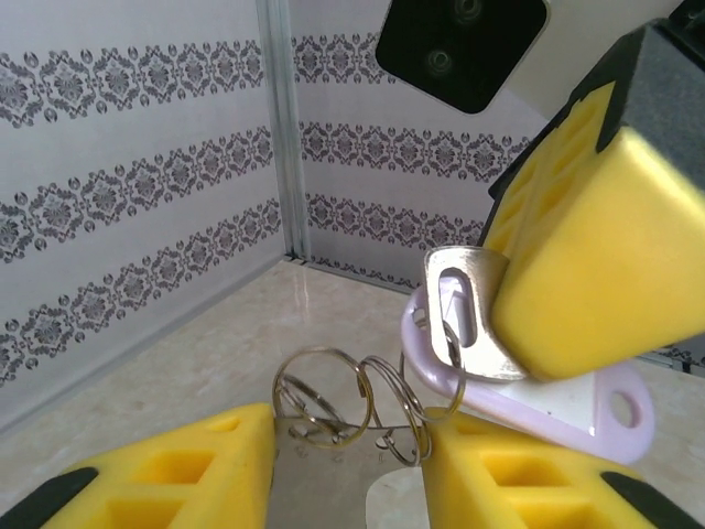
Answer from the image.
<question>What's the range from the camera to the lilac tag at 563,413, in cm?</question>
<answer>around 7.1 centimeters</answer>
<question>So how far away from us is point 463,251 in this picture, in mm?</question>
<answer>around 80 millimeters</answer>
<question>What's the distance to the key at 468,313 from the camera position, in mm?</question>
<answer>around 76 millimeters</answer>
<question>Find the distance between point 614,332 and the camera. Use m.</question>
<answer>around 0.067 meters</answer>
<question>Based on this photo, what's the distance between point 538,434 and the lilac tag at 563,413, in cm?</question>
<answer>around 0.5 centimeters</answer>
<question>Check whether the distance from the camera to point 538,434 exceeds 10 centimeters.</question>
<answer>nope</answer>
